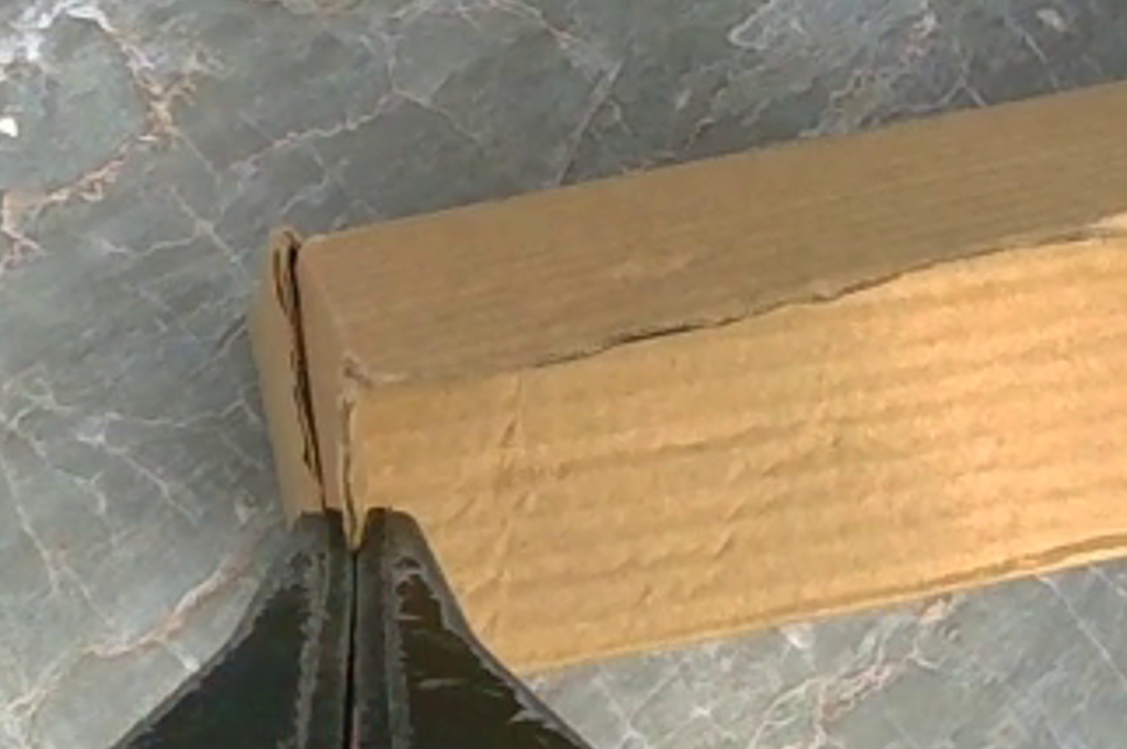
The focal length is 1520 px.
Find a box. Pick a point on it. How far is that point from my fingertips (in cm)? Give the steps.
Where the fingertips would meet: pixel (358, 551), depth ≈ 14.9 cm
Box: pixel (820, 376), depth ≈ 16.3 cm
Forward = object depth - fingertip depth = 16.3 - 14.9 = 1.4 cm
Right of the fingertips ≈ 5.0 cm
Down from the fingertips ≈ -1.7 cm
Total distance = √(forward² + right² + down²) = √(1.4² + 5.0² + (-1.7)²) = 5.5 cm
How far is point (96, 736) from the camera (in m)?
0.24
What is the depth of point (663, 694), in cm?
25.4
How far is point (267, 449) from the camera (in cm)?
25.1
